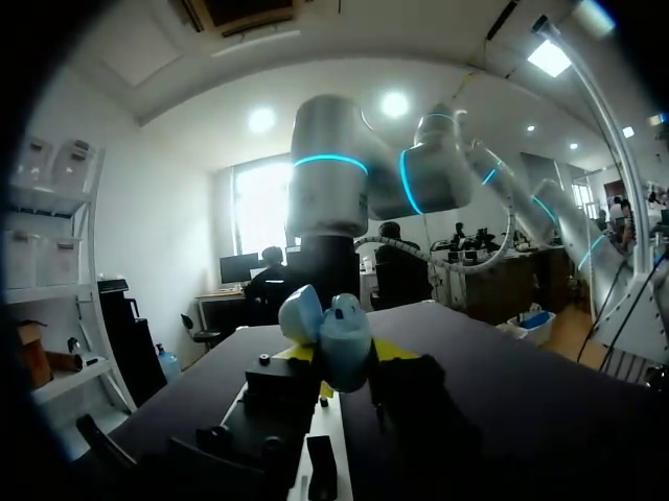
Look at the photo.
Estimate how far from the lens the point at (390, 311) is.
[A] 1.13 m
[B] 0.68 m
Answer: B
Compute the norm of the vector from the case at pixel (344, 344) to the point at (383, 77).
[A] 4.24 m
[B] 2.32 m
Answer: B
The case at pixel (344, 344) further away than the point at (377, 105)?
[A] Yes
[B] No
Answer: B
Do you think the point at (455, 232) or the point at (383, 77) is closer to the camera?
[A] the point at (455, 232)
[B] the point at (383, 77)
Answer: B
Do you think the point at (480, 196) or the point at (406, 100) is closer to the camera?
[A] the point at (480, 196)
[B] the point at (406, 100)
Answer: B
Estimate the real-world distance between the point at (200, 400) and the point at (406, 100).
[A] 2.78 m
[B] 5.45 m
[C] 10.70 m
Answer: A
